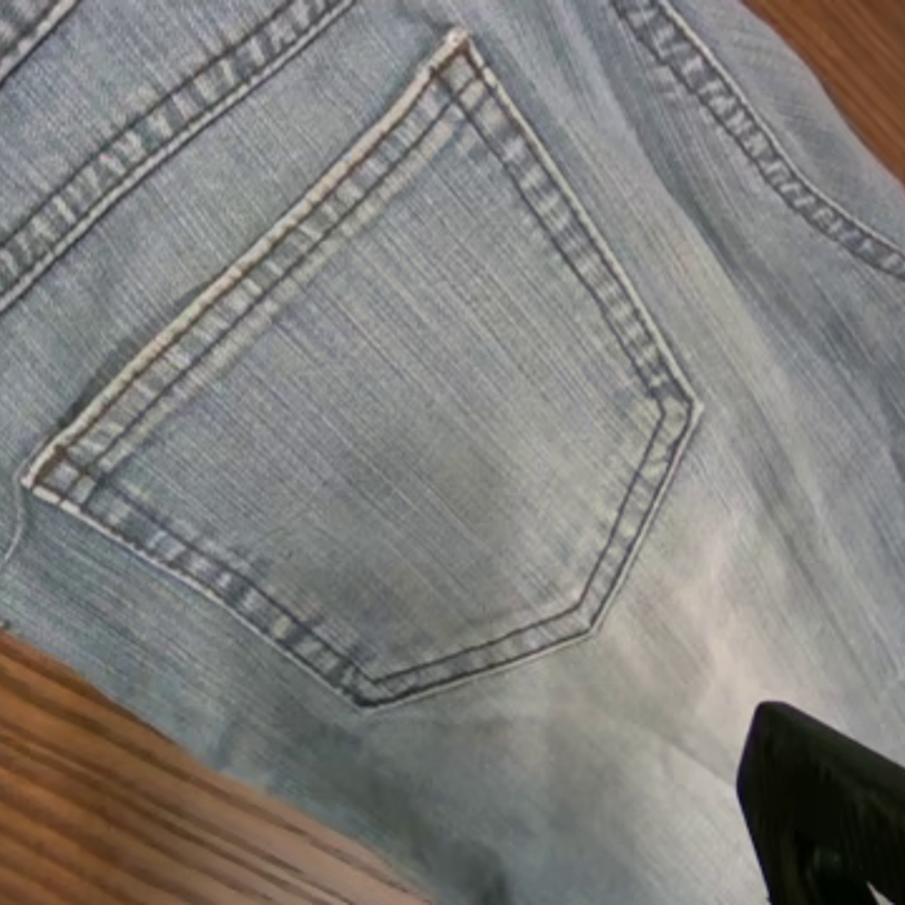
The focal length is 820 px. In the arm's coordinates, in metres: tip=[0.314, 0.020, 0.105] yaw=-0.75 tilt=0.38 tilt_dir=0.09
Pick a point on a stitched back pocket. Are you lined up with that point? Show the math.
Stitched back pocket: at (378, 431)
Spot straight below the gripper: (227, 505)
Error right in the image ≈ 0.040 m
Error up in the image ≈ 0.018 m
Image right, in the arm's axes = (cos(yaw), sin(yaw)) = (cos(-0.75), sin(-0.75)) = (0.732, -0.682)
Image up, in the arm's axes = (-sin(yaw), cos(yaw)) = (0.682, 0.732)
Move = error right × image right + error up × image up = 0.040 × (0.732, -0.682) + 0.018 × (0.682, 0.732) = (0.042, -0.014) m
Target = tip + move = (0.314, 0.020) + (0.042, -0.014) = (0.356, 0.006) m
Distance to move = √(0.042² + (-0.014)²) = 0.044 m
Lined up (within 0.02 m)? 0.044 ≥ 0.02, so no
